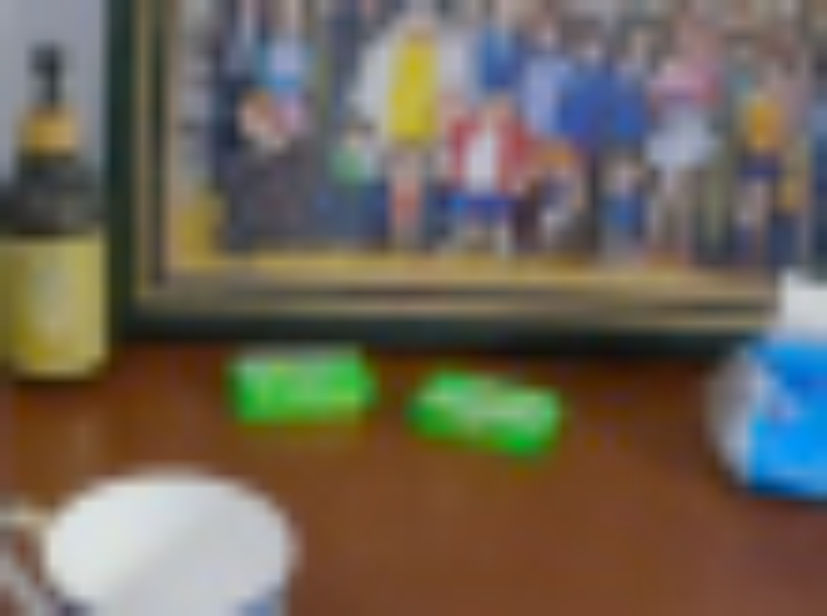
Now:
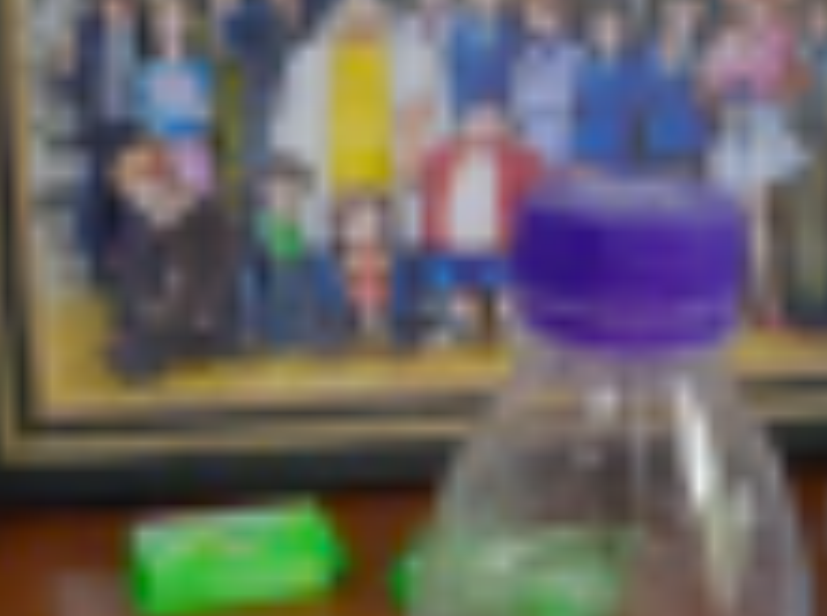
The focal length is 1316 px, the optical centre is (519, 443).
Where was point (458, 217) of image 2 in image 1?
[473, 167]
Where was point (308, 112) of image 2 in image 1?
[376, 85]
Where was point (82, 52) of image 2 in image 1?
[221, 24]
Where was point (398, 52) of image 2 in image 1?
[443, 50]
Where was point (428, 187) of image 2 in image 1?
[455, 145]
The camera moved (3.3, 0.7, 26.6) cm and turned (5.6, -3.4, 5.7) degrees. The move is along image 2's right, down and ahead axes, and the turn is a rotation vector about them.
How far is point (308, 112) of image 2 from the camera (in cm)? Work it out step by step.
Match in image 1: (376, 85)
Lens distortion: too large to triangulate
Depth by eye ≈ 55.3 cm
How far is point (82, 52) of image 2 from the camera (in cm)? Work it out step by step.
Match in image 1: (221, 24)
Lens distortion: too large to triangulate
Depth by eye ≈ 53.3 cm
